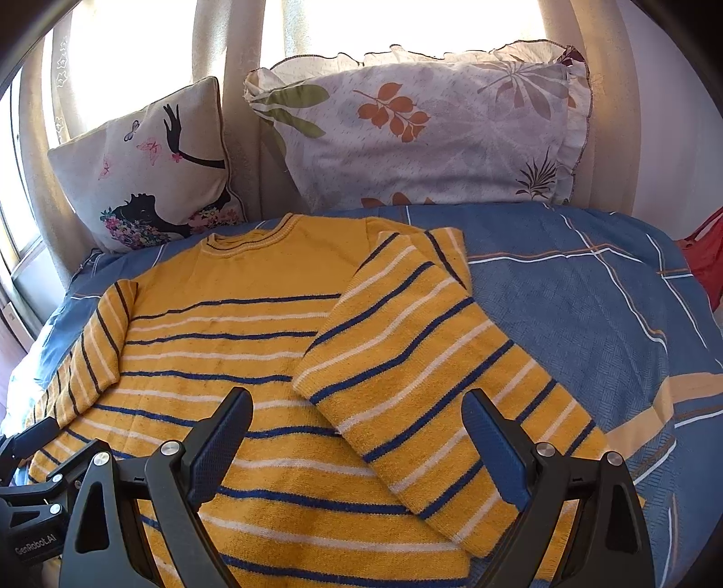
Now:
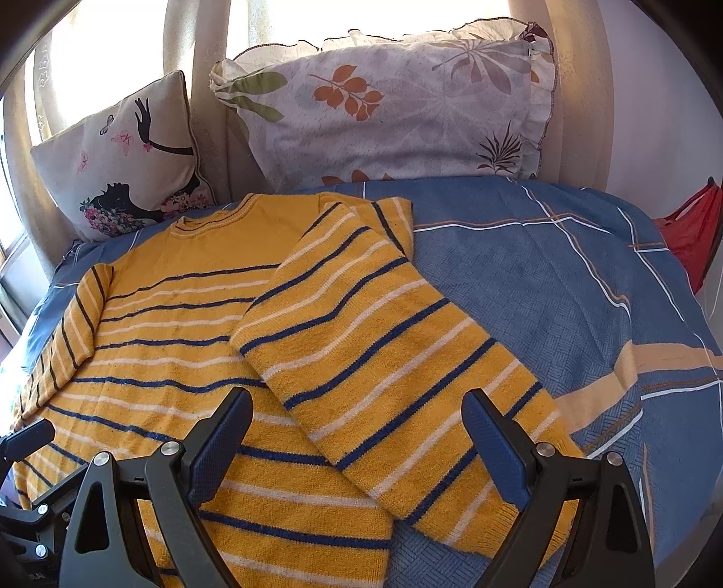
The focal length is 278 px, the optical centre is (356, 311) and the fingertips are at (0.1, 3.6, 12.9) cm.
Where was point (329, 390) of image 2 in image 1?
[407, 439]
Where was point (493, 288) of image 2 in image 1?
[547, 326]
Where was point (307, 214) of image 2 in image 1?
[354, 240]
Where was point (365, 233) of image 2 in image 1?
[430, 269]
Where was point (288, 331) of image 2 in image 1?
[360, 377]
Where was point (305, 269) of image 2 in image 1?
[368, 306]
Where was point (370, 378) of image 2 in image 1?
[448, 426]
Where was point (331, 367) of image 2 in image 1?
[407, 414]
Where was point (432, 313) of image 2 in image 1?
[501, 357]
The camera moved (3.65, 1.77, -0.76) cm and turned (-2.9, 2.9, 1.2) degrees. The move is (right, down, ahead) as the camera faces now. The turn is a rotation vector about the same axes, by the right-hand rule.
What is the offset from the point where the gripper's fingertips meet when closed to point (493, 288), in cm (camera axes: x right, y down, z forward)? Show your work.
Same point in image 1: (547, 326)
Lens distortion: too large to triangulate
Depth ≈ 20.1 cm
Right of the camera ≈ 10.8 cm
Down from the camera ≈ -1.8 cm
From the fingertips = (right, down, depth) − fingertips = (10.8, -1.8, 20.1) − (0.1, 3.6, 12.9) = (10.7, -5.4, 7.2) cm
Would closing now pinch that exact spot? no
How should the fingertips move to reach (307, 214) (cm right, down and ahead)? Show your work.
Same point in image 1: (354, 240)
Lens distortion: too large to triangulate
Depth ≈ 28.5 cm
Right of the camera ≈ -5.4 cm
Down from the camera ≈ -10.5 cm
From the fingertips = (right, down, depth) − fingertips = (-5.4, -10.5, 28.5) − (0.1, 3.6, 12.9) = (-5.5, -14.1, 15.6) cm
Would closing now pinch that exact spot? no
